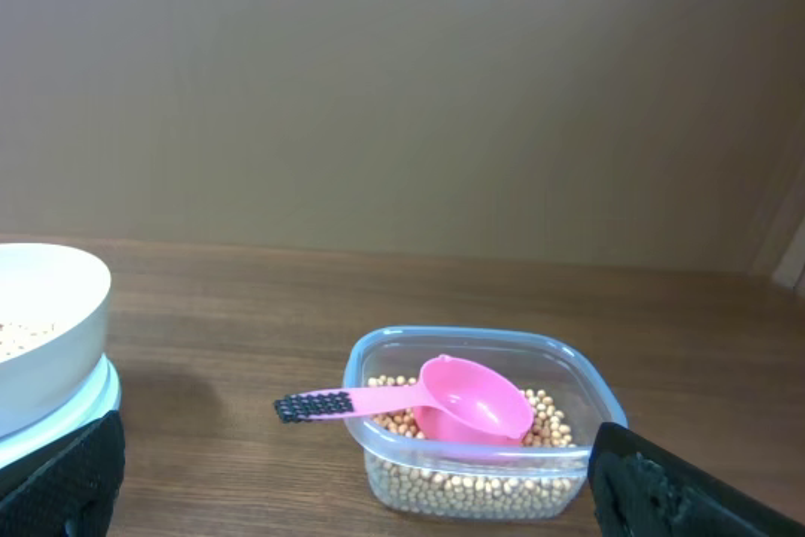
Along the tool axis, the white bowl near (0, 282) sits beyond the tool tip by 25 centimetres.
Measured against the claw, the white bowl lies left.
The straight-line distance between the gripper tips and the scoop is 25 centimetres.
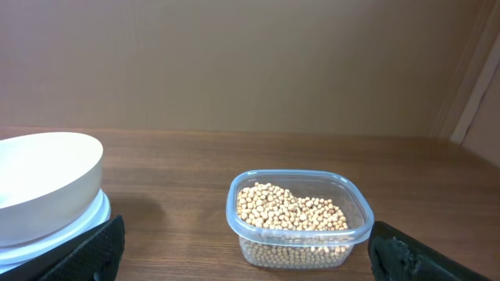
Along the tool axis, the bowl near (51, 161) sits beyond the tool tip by 24 centimetres.
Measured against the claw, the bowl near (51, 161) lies left.
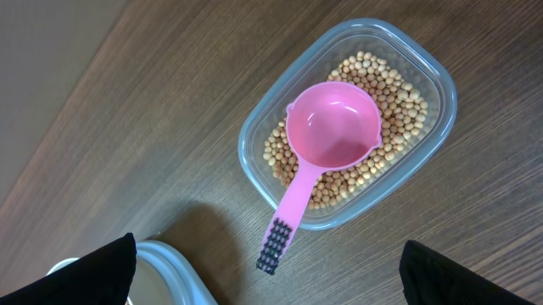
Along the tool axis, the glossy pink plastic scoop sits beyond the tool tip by 16 centimetres.
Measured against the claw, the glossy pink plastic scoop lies right.
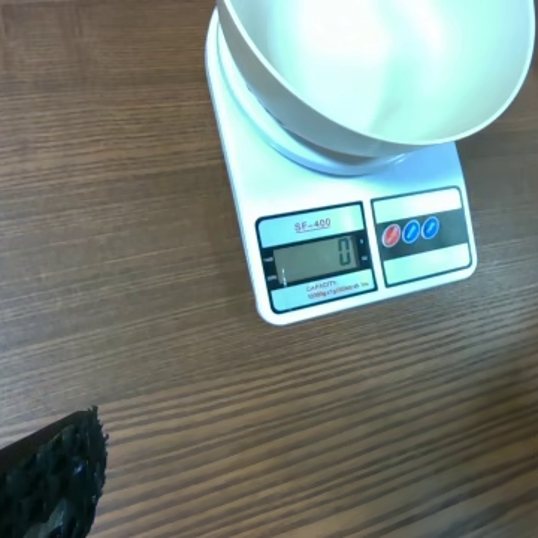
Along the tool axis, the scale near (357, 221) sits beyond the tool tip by 21 centimetres.
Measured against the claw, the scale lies right.
